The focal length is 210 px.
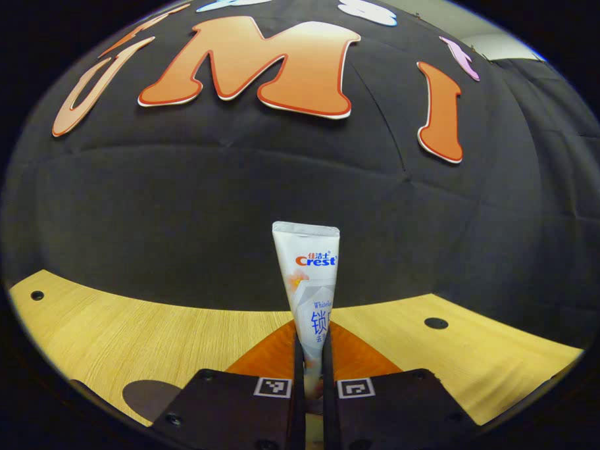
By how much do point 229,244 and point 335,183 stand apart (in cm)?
22.6

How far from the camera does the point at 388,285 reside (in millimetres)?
480

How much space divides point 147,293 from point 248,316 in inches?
9.04

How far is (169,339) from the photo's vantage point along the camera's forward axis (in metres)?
0.256

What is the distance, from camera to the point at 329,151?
34.7 centimetres

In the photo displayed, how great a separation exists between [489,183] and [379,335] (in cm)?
64.9

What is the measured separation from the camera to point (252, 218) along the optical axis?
13.86 inches

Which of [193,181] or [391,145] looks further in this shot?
[391,145]

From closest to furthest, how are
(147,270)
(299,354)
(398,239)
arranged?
(299,354) → (147,270) → (398,239)

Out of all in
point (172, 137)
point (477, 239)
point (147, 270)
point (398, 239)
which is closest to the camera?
point (172, 137)

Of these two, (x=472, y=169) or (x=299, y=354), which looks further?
(x=472, y=169)

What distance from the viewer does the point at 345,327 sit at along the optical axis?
385mm

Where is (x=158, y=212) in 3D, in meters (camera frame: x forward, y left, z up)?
(0.307, 0.248, 0.027)

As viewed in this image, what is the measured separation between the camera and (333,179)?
1.194ft

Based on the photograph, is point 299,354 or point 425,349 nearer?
point 299,354

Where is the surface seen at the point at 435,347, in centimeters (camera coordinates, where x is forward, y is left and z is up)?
(28.7, -26.7, -27.9)

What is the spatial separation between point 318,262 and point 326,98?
348 mm

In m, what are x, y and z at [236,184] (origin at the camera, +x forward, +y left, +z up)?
(0.329, 0.104, 0.075)

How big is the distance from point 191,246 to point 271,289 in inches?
7.23

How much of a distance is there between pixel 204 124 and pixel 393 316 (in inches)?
23.80

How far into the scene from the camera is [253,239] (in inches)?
14.31

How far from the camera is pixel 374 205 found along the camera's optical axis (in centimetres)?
40.0

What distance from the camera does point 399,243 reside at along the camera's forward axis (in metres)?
0.446
